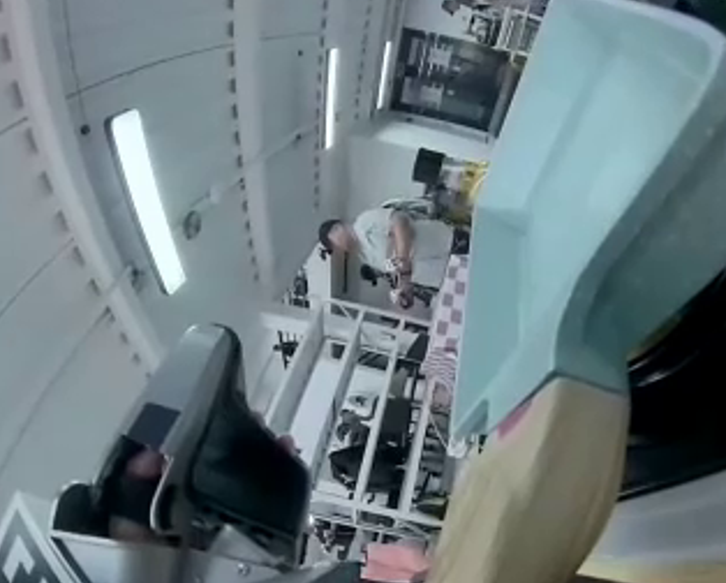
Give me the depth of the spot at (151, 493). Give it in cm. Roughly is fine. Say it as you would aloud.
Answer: thirteen centimetres
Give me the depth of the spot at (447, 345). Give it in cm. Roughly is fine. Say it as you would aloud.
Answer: one hundred ninety-one centimetres
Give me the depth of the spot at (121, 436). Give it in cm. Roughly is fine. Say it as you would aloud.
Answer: thirteen centimetres
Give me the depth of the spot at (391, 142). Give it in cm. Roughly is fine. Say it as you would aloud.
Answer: five hundred eighty-seven centimetres
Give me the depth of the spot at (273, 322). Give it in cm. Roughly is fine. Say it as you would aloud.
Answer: four hundred twenty-four centimetres
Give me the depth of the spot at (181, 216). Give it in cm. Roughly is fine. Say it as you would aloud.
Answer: two hundred ninety-two centimetres
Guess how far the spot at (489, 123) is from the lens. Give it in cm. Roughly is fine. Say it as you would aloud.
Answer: six hundred twenty-three centimetres
